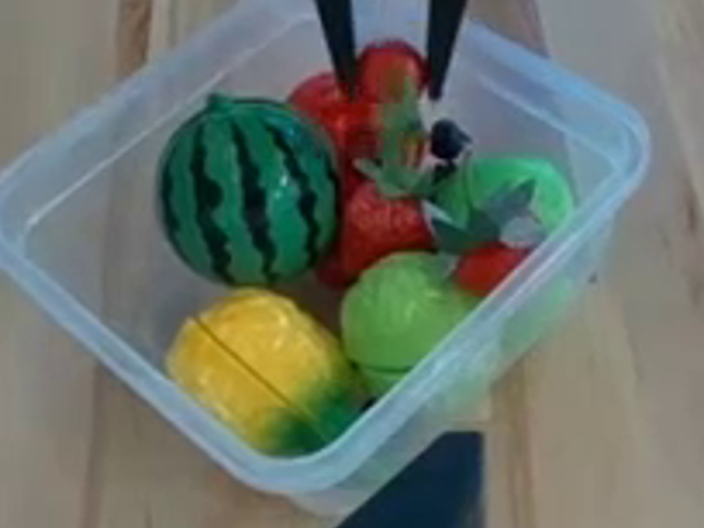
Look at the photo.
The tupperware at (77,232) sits 42.7 cm from the camera.
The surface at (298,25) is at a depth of 45.6 cm.
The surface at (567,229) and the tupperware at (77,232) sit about 18.2 cm from each other.
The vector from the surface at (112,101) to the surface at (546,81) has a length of 15.4 cm.
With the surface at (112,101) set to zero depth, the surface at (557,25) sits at 8.2 cm.
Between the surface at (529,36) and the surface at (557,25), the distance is 1.4 cm.
